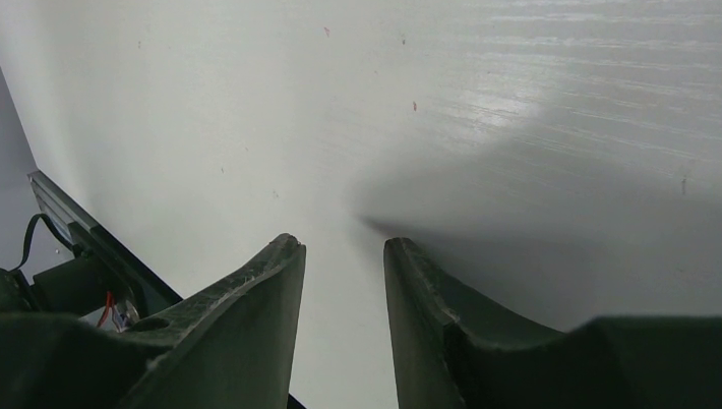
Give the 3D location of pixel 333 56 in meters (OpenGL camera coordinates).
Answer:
(-0.009, 0.049, -0.143)

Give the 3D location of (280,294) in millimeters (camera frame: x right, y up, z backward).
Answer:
(-19, -21, -106)

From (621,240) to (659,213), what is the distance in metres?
0.011

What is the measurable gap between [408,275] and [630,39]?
2.69 inches

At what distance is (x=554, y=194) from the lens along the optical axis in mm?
110

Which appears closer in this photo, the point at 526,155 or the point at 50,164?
the point at 526,155

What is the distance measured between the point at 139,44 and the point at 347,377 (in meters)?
0.212

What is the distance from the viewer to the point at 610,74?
0.302 feet

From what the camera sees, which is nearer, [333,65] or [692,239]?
[692,239]

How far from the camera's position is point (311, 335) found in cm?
22.1

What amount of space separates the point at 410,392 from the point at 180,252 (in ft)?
0.833

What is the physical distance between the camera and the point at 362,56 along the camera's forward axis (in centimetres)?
13.5

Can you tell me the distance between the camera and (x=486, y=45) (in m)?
0.107

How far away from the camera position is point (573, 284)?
11.5cm

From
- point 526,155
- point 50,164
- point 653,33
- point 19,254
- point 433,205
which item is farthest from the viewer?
point 19,254

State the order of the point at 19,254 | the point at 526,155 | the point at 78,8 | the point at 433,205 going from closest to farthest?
the point at 526,155 → the point at 433,205 → the point at 78,8 → the point at 19,254

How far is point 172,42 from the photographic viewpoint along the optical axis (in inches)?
8.40

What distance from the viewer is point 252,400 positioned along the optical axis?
80 mm

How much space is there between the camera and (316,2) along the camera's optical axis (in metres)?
0.140

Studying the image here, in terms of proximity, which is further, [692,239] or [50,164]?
[50,164]

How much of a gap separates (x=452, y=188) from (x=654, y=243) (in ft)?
0.169

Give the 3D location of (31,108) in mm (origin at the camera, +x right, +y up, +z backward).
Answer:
(-386, 112, -495)

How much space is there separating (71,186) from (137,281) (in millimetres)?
177
